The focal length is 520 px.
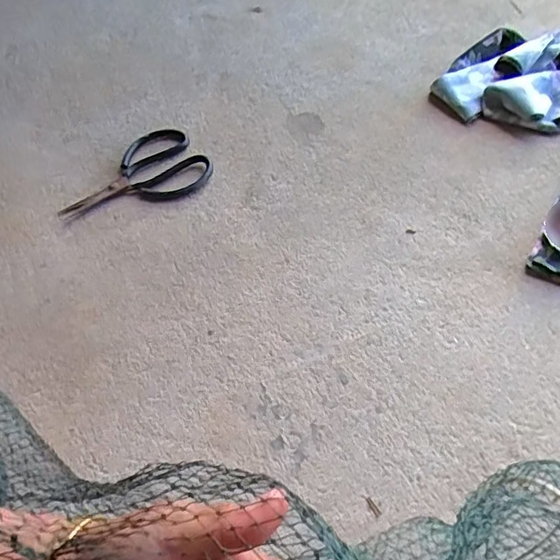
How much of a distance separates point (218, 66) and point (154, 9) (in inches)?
8.67

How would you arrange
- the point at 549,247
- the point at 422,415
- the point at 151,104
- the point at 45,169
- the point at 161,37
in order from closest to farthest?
1. the point at 422,415
2. the point at 549,247
3. the point at 45,169
4. the point at 151,104
5. the point at 161,37

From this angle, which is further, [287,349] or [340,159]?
[340,159]

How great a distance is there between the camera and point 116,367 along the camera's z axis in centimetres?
50.6

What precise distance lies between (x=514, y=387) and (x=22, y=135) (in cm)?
66.2

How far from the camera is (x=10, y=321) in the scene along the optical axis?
52.8cm

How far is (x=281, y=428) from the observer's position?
47.3cm

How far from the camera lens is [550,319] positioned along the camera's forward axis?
53.2 cm

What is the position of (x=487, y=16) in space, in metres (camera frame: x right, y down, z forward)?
(0.345, -0.438, 0.859)

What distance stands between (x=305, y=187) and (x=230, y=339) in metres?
0.228

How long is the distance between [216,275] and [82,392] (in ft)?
0.590

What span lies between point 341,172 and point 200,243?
0.206m

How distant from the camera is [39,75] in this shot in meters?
0.749

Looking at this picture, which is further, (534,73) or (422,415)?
(534,73)

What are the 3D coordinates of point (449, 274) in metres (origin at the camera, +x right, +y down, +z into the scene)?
(0.185, -0.006, 0.565)

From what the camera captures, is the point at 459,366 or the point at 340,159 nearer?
the point at 459,366

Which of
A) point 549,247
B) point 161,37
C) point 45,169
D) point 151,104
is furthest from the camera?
point 161,37

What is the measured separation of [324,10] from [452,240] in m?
0.512

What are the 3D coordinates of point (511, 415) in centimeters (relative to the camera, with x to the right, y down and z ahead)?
(21.2, 12.5, 47.4)

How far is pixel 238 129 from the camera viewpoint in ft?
2.290

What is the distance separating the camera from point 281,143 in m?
0.689

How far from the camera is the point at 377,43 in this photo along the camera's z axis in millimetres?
820

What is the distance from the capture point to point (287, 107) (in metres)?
0.728
